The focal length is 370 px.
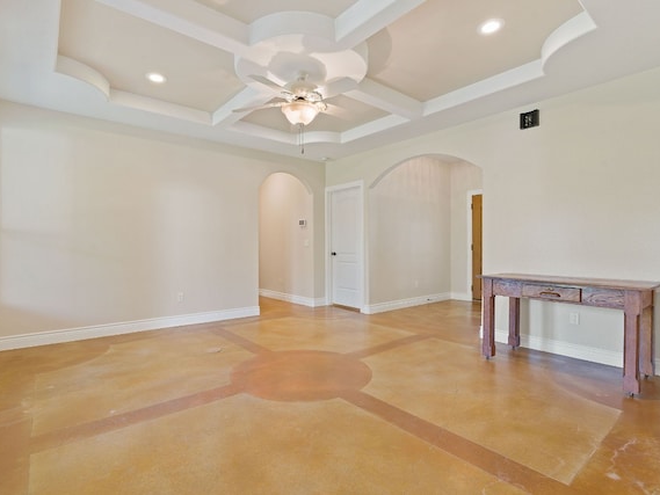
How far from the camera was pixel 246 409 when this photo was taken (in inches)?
97.9

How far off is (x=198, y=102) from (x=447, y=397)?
398 centimetres

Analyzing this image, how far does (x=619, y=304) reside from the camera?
2894 millimetres

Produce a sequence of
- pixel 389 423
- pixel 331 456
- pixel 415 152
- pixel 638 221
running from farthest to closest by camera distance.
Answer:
pixel 415 152
pixel 638 221
pixel 389 423
pixel 331 456

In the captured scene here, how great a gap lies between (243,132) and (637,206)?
4.35 metres

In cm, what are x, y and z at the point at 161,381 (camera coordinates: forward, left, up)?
(298, 139, -111)

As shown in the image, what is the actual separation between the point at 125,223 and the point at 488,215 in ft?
14.6

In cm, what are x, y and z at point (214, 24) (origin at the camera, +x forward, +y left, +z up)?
(256, 82, 157)

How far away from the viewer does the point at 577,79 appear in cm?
340

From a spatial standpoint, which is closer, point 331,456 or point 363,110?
point 331,456

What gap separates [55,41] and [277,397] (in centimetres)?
312

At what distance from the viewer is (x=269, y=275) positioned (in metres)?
7.74

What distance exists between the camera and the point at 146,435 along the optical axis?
7.01ft

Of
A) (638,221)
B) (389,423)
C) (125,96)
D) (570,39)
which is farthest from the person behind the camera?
(125,96)

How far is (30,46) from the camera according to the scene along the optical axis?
9.04ft

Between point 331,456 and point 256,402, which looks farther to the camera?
point 256,402

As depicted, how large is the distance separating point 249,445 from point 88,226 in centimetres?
355

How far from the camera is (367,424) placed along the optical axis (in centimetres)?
231

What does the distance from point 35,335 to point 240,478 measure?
3.56 meters

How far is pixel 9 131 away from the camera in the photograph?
3787mm

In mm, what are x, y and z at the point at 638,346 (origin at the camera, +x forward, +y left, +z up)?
(2786, -2269, -727)

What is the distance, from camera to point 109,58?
3.23 meters

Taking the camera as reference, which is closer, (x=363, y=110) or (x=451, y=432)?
(x=451, y=432)
